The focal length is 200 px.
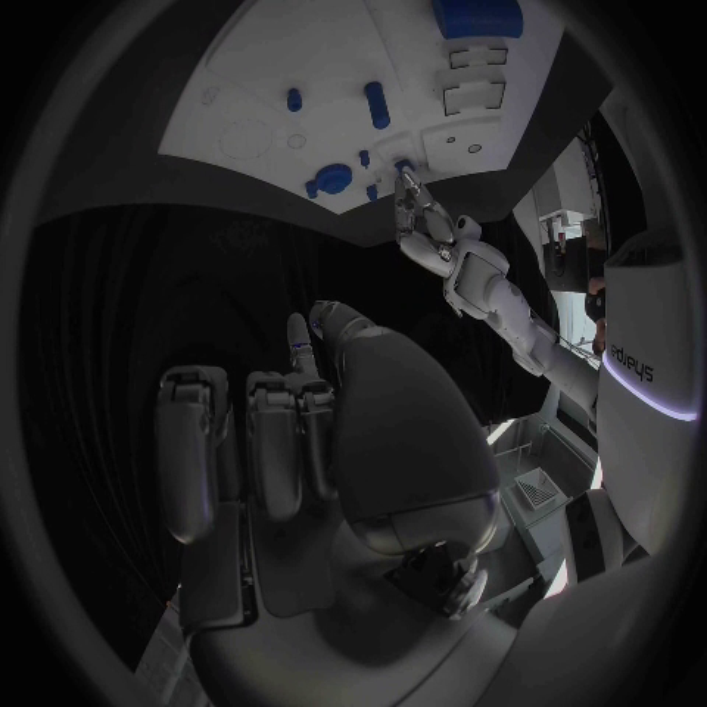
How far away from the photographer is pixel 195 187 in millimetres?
193

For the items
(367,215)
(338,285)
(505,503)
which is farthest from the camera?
(505,503)

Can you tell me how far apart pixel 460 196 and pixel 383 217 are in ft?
0.738

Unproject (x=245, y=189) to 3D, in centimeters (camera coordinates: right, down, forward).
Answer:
(-16.8, -21.1, 25.0)

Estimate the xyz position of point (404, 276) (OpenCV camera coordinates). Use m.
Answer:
(0.308, -0.342, 1.048)

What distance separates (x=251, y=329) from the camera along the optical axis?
28.05 inches

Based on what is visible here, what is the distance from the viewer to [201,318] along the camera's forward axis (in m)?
0.578

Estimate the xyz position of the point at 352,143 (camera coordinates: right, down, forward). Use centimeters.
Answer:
(0.5, -23.0, 21.3)

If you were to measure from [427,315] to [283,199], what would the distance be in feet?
3.118

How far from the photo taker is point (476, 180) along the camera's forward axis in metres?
0.311

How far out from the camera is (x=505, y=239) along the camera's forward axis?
3.632 ft

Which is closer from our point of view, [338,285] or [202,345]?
[202,345]

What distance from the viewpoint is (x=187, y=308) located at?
1.777ft

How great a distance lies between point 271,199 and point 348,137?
182mm

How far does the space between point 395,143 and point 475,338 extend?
1140 millimetres

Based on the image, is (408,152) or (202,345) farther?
(202,345)

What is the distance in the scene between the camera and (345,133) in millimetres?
190

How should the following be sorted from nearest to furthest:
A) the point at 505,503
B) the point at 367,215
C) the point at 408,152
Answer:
the point at 408,152
the point at 367,215
the point at 505,503

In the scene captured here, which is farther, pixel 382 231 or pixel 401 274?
pixel 401 274

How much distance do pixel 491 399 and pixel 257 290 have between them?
1491 millimetres

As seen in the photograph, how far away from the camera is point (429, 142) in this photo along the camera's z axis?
20.4cm

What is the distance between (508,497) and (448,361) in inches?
94.19

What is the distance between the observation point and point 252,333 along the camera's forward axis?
2.364ft
